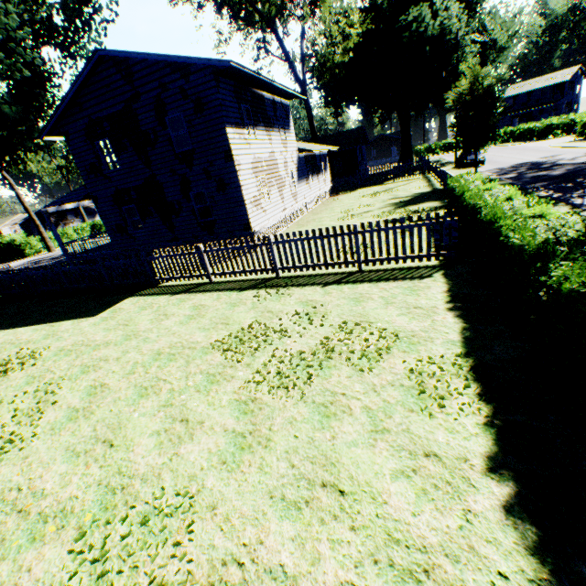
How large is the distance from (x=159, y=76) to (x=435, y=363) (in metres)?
16.3

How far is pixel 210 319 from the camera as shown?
902 cm

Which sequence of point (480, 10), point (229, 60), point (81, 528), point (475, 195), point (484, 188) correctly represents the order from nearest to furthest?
point (81, 528) < point (475, 195) < point (484, 188) < point (229, 60) < point (480, 10)

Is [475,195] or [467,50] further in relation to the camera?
[467,50]

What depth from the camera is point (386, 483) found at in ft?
11.7

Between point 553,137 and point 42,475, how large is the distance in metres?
61.3

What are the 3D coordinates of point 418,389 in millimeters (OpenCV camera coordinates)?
(2065, 1584, 4805)

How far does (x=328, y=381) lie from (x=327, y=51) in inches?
1464

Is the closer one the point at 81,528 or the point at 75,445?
the point at 81,528

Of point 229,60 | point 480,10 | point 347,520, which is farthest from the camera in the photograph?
point 480,10

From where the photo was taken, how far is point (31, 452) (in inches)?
208

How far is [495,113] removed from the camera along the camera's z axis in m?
19.3

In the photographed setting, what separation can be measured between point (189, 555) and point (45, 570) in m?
1.79

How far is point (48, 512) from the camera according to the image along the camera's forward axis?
4.14m

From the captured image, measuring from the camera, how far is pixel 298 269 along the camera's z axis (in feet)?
38.1

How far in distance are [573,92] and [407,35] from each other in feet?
163

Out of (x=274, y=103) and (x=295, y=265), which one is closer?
(x=295, y=265)

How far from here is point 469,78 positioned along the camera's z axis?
19016mm

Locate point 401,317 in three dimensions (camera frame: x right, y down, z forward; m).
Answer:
(2.56, 0.57, 6.91)

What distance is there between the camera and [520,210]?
22.5ft

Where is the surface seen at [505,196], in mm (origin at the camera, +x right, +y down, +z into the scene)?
(6221, -2823, 8562)

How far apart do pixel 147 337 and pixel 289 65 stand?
34419mm

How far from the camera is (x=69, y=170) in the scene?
4572 cm
